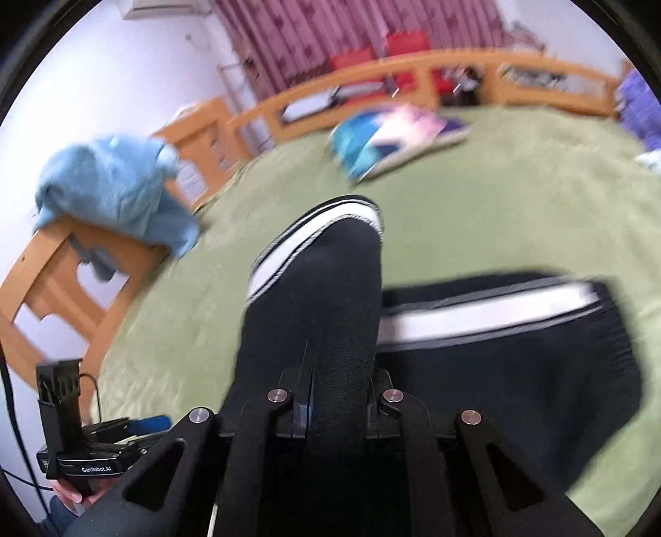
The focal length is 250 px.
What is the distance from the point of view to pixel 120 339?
483mm

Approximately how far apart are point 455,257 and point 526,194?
0.224 m

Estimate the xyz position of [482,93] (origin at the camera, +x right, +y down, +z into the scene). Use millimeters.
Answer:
(954, -1225, 1102)

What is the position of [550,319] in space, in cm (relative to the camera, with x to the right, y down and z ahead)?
(20.4, 3.5, 17.5)

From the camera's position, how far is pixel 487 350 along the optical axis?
20.0cm

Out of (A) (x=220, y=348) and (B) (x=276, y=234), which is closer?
(A) (x=220, y=348)

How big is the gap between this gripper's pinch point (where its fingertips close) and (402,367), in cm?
12.2

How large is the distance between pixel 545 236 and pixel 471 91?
1.618m

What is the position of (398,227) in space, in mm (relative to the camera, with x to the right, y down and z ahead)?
(102, -87, 397)

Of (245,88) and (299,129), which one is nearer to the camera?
(299,129)

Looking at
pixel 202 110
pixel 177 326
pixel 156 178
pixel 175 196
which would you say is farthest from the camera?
pixel 202 110

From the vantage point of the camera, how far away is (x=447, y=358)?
0.702ft

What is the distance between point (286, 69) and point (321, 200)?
2076 mm

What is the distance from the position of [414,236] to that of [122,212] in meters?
0.652

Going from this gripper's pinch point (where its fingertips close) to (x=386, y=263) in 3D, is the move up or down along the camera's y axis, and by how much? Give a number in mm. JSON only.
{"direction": "up", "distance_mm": 62}

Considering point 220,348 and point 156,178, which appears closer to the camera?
point 220,348

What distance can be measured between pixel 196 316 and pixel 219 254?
18.6 cm

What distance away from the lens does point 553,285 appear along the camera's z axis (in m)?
0.183

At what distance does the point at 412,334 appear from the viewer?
23.9 cm

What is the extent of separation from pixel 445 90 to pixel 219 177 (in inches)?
57.02

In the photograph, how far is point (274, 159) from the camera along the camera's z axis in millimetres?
926

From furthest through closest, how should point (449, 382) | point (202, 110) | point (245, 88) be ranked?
1. point (245, 88)
2. point (202, 110)
3. point (449, 382)

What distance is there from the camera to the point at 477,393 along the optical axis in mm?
177

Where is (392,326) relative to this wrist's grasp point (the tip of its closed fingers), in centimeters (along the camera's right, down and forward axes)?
(5.7, 0.8, 12.4)

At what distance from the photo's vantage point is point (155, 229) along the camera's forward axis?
0.608 m

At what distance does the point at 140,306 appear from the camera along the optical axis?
553 mm

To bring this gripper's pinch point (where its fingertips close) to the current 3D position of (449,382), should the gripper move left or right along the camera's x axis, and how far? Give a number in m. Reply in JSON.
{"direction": "right", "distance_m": 0.100}
